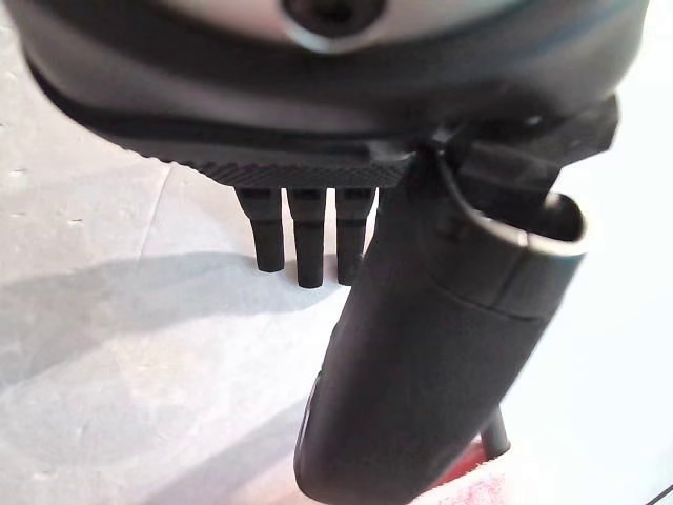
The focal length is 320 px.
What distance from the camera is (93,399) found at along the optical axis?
0.534 ft

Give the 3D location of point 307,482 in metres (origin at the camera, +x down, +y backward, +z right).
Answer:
(0.059, -0.085, -0.008)

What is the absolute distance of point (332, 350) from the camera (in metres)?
0.075

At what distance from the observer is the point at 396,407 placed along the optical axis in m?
0.064

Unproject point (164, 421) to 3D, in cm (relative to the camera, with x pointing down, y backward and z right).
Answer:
(8.6, -17.3, -9.4)

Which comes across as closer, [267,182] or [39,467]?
[267,182]

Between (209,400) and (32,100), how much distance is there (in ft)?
0.560

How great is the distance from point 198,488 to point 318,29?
0.734 feet

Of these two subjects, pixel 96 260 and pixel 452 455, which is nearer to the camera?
pixel 452 455

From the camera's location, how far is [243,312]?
0.584ft

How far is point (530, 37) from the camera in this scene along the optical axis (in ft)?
0.127

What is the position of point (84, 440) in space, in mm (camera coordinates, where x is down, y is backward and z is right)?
(91, -163, -131)

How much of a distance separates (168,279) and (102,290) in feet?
0.101

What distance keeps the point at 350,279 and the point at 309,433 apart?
10.8cm

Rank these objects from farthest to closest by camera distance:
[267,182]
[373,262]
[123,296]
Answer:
[123,296]
[267,182]
[373,262]

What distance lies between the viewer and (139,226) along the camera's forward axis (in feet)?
0.528

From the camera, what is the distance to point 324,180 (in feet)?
0.272

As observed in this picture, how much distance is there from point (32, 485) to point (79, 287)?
10.6 cm

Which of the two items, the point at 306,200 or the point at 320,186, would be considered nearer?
the point at 320,186

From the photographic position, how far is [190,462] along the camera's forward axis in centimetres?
17.8

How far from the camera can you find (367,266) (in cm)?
6.5

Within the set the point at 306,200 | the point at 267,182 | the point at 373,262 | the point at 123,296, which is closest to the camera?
the point at 373,262
